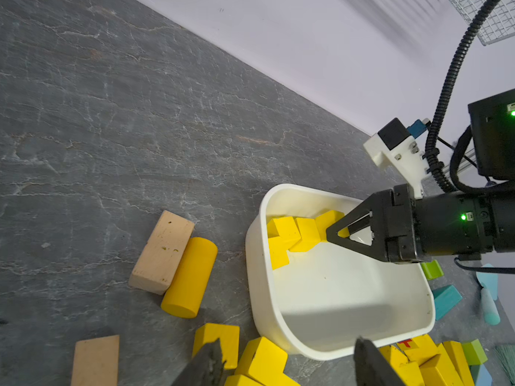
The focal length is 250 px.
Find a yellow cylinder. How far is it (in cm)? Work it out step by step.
Location: (184, 294)
Endpoints: (176, 271), (206, 284)
Apparent span = √((206 − 176)² + (284 − 271)²) = 33 px
Actual span ≈ 2.7 cm
Distance from the camera = focal length × actual span ÷ apparent span = 250 × 2.7 ÷ 33 = 20.5 cm
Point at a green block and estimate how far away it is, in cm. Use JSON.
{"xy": [473, 348], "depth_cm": 39.5}
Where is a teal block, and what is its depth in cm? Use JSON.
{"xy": [480, 374], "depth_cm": 39.3}
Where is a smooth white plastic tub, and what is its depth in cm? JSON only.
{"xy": [337, 297], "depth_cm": 32.4}
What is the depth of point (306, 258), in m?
0.324
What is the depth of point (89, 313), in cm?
18.6
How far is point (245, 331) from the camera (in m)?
0.243
